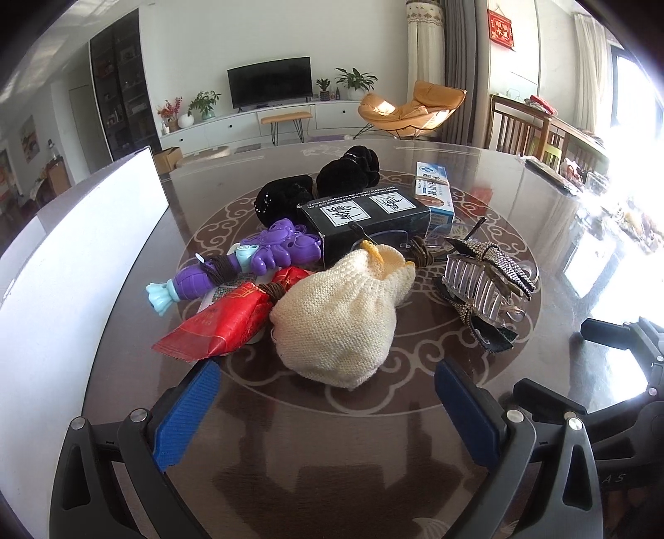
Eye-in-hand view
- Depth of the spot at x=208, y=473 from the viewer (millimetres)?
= 97
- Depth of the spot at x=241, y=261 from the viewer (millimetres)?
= 159
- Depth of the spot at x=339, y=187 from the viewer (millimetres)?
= 227
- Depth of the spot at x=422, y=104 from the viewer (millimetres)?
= 1687
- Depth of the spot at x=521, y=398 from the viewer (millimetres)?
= 105
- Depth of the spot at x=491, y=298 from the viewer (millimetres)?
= 113
